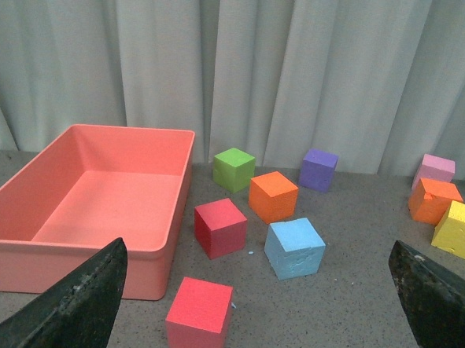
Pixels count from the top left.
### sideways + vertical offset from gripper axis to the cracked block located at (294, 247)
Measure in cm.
8.1 cm right, then 20.8 cm down

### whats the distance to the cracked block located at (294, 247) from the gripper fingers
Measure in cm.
33.5 cm

